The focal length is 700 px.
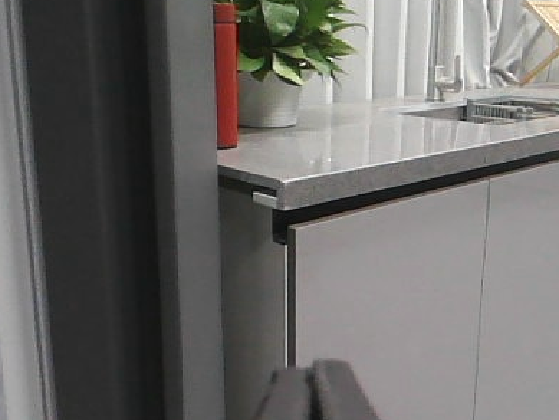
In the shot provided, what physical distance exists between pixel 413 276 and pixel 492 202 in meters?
0.23

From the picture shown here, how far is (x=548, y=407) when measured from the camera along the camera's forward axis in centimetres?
153.0

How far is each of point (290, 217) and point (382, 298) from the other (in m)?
0.22

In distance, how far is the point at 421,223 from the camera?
1.08 metres

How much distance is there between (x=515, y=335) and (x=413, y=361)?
1.081 ft

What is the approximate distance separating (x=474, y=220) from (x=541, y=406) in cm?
56.7

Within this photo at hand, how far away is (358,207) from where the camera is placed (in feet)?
3.33

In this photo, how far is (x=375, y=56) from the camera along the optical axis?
184.6cm

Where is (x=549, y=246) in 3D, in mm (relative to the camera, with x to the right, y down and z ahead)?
(538, 73, 1381)

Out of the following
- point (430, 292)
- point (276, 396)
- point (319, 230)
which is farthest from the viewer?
point (430, 292)

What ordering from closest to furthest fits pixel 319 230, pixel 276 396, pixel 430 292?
pixel 276 396
pixel 319 230
pixel 430 292

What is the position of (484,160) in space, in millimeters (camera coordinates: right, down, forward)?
(333, -80, 1127)

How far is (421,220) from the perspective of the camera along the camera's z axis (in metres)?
1.08

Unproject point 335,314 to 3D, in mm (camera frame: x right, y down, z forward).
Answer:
(80, 148, 995)

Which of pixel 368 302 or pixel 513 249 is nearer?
pixel 368 302

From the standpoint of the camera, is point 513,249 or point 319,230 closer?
point 319,230

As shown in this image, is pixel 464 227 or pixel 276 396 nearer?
pixel 276 396

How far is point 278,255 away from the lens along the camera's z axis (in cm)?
93.2

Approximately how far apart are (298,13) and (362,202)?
0.36 metres

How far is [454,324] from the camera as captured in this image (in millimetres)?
1196

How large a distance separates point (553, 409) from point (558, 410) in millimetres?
29

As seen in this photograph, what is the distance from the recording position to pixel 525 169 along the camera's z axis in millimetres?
1264

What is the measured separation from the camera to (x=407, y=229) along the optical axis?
1060 mm
